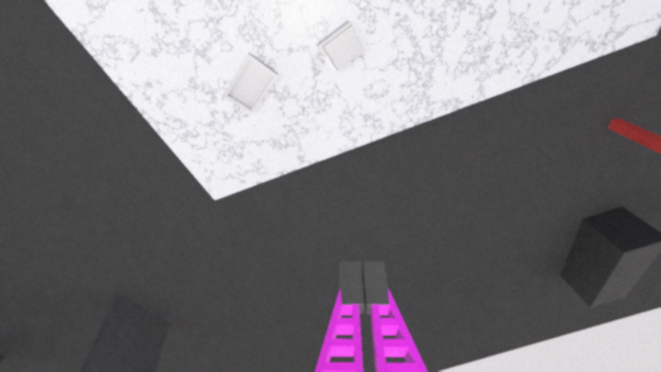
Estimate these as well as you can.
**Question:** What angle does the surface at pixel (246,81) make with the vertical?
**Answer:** 90°

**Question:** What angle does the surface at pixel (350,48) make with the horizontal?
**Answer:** 0°

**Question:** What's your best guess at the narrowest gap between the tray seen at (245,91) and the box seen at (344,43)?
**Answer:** 2.7 inches

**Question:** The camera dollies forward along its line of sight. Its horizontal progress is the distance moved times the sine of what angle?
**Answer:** 39°

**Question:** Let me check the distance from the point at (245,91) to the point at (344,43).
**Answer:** 6.4 inches

